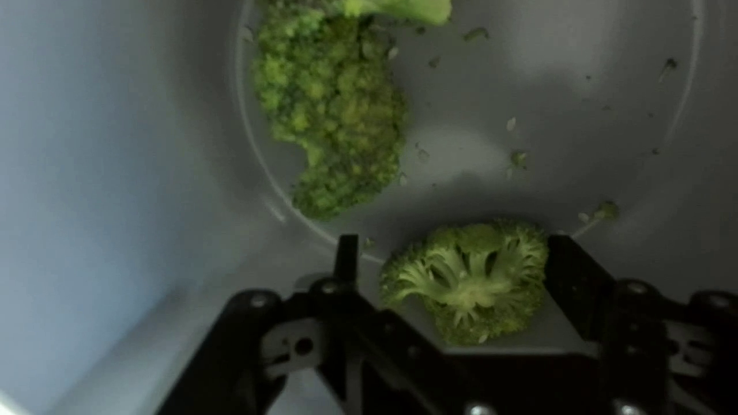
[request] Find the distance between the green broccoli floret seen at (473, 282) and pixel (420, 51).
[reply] 0.088 m.
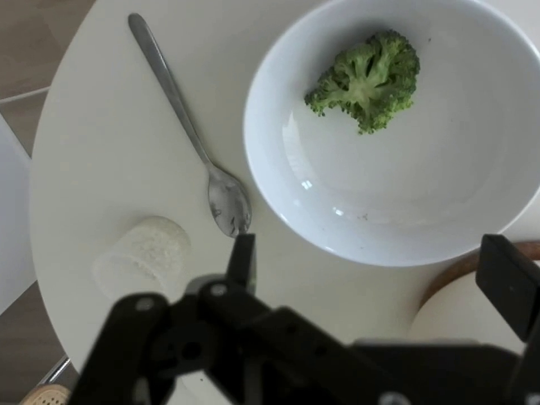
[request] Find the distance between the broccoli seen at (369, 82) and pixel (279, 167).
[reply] 0.090 m.
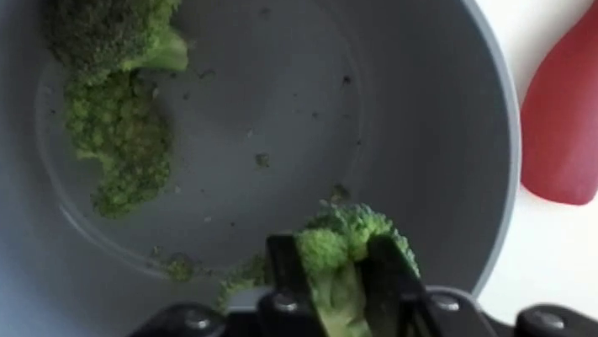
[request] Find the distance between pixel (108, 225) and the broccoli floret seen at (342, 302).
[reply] 0.176 m.
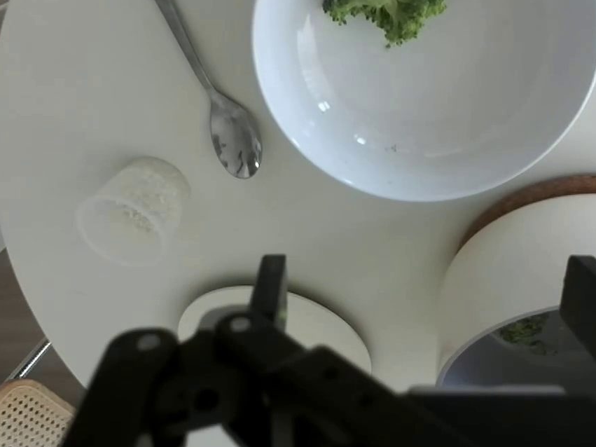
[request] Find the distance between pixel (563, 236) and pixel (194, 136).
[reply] 0.269 m.
